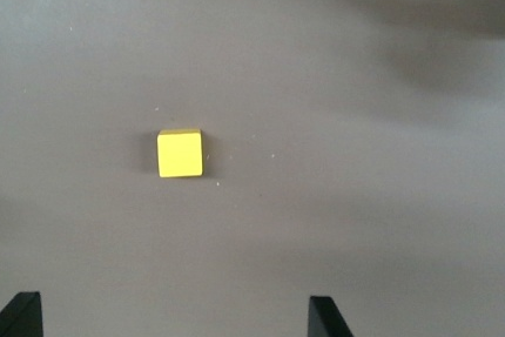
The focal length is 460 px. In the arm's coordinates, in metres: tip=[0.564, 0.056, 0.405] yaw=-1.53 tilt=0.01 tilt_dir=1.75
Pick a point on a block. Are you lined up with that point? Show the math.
Block: pixel (181, 153)
Where the gripper would land: (199, 157)
Offset right in the picture ≈ -0.021 m
Offset up in the picture ≈ 0.005 m
Picture right, in the arm's axes = (cos(yaw), sin(yaw)) = (cos(-1.53), sin(-1.53)) = (0.041, -0.999)
Picture up, in the arm's axes = (-sin(yaw), cos(yaw)) = (0.999, 0.041)
Move = offset right × picture right + offset up × picture up = -0.021 × (0.041, -0.999) + 0.005 × (0.999, 0.041) = (0.004, 0.021) m
New position = tip + move = (0.564, 0.056) + (0.004, 0.021) = (0.568, 0.077) m
Distance to move = √(0.004² + 0.021²) = 0.021 m
Lined up (within 0.02 m)? 0.021 ≥ 0.02, so no
